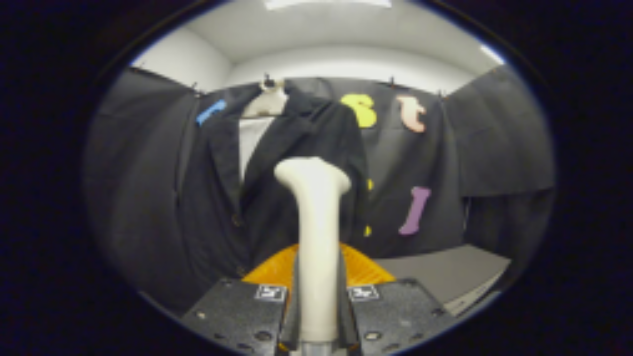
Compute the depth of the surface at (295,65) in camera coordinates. 109.7 cm
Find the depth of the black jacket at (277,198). 27.1 cm
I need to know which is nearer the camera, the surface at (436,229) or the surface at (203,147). the surface at (203,147)
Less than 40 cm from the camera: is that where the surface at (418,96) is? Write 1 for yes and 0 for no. 0
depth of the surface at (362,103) 78.2 cm
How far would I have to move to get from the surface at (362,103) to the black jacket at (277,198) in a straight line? 81.2 cm
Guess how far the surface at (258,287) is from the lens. 6.2 cm
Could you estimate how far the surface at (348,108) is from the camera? 33.7 cm
